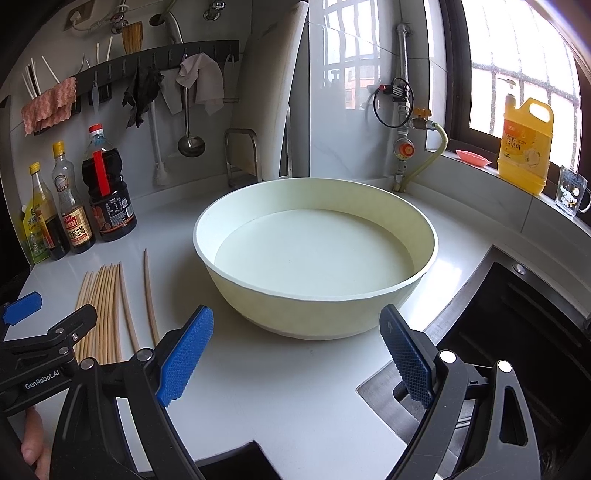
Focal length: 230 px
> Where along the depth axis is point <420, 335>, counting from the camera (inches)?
3.1 in
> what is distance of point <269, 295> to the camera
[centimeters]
15.6 cm
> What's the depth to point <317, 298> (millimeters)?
151 mm
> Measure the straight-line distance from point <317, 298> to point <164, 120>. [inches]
22.7 in
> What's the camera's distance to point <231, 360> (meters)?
0.193 m
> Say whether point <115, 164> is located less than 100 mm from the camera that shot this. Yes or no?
no
